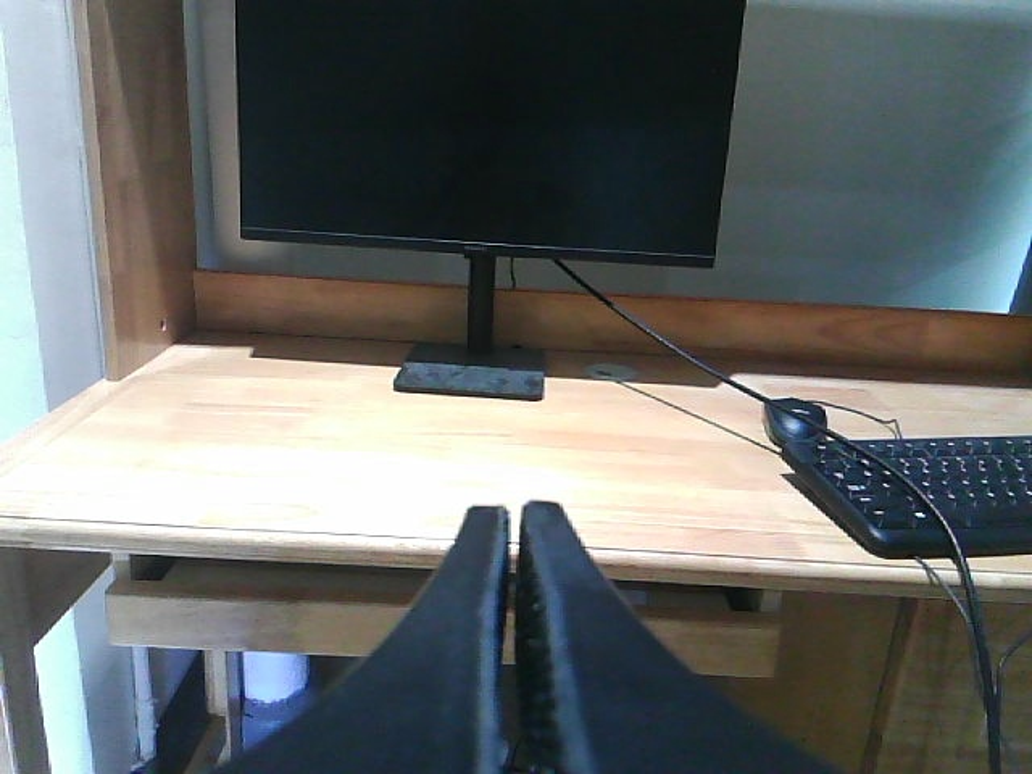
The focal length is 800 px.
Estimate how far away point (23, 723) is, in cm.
68.2
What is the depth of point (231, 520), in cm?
61.1
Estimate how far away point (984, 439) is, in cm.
77.5
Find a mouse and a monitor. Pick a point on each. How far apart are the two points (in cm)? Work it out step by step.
Mouse: pixel (794, 423), depth ≈ 81.9 cm
Monitor: pixel (486, 121), depth ≈ 86.6 cm
Gap across the image ≈ 45.0 cm
Depth gap = 86.6 − 81.9 = 4.7 cm
Straight-line distance = √(gap across the image² + depth gap²) = √(45.0² + 4.7²) = 45.2 cm
